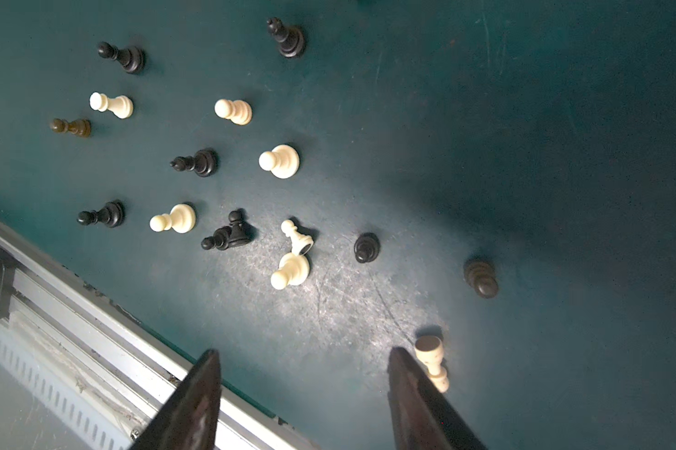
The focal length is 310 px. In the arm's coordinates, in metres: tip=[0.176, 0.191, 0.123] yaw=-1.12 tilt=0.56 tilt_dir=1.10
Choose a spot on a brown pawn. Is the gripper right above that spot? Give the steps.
Brown pawn: pixel (79, 127)
Where the gripper would land: (359, 273)
Offset right in the picture ~ -0.245 m
Offset up in the picture ~ 0.101 m
Picture right, in the arm's axes = (cos(yaw), sin(yaw)) = (cos(-1.12), sin(-1.12)) = (0.436, -0.900)
Picture up, in the arm's axes = (-sin(yaw), cos(yaw)) = (0.900, 0.436)
Move = offset right * picture right + offset up * picture up = -0.245 * (0.436, -0.900) + 0.101 * (0.900, 0.436) = (-0.016, 0.265) m
Target = tip + move = (0.176, 0.191) + (-0.016, 0.265) = (0.160, 0.456) m
Distance to move = sqrt((-0.016)**2 + 0.265**2) = 0.265 m
Lined up (within 0.02 m)? 0.265 >= 0.02, so no
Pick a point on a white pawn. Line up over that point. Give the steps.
White pawn: pixel (119, 104)
Where the gripper would land: (359, 273)
Offset right in the picture ~ -0.195 m
Offset up in the picture ~ 0.116 m
Picture right, in the arm's axes = (cos(yaw), sin(yaw)) = (cos(-1.12), sin(-1.12)) = (0.436, -0.900)
Picture up, in the arm's axes = (-sin(yaw), cos(yaw)) = (0.900, 0.436)
Move = offset right * picture right + offset up * picture up = -0.195 * (0.436, -0.900) + 0.116 * (0.900, 0.436) = (0.019, 0.226) m
Target = tip + move = (0.176, 0.191) + (0.019, 0.226) = (0.195, 0.417) m
Distance to move = sqrt(0.019**2 + 0.226**2) = 0.227 m
Lined up to begin with (within 0.02 m)? 0.227 >= 0.02, so no
